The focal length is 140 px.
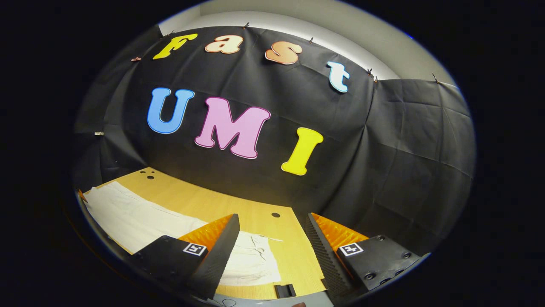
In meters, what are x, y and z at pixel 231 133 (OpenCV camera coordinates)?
(-0.233, -0.147, 0.723)

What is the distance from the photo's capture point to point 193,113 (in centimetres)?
66.1

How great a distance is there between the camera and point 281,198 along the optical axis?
91.3 centimetres

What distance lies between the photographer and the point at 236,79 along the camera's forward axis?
2.111 ft

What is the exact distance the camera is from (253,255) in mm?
380

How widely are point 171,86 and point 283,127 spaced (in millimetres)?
794

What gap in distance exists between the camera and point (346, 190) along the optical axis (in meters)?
0.834

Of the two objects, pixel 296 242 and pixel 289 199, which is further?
pixel 289 199

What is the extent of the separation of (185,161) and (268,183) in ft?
1.868

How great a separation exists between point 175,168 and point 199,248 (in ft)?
2.975

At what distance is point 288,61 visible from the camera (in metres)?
0.635

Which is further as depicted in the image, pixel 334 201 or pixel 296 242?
pixel 334 201

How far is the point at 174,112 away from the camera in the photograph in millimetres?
630

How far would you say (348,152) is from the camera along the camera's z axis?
855mm

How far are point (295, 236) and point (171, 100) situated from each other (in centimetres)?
114.0

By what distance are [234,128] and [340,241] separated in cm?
73.8

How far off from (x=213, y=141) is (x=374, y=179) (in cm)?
106.2

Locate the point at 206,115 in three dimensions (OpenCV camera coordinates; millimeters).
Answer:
(-385, -271, 681)

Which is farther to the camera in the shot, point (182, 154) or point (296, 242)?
point (182, 154)

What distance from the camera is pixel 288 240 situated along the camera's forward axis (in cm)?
53.4

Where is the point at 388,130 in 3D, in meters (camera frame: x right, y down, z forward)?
(0.799, -0.206, 0.672)
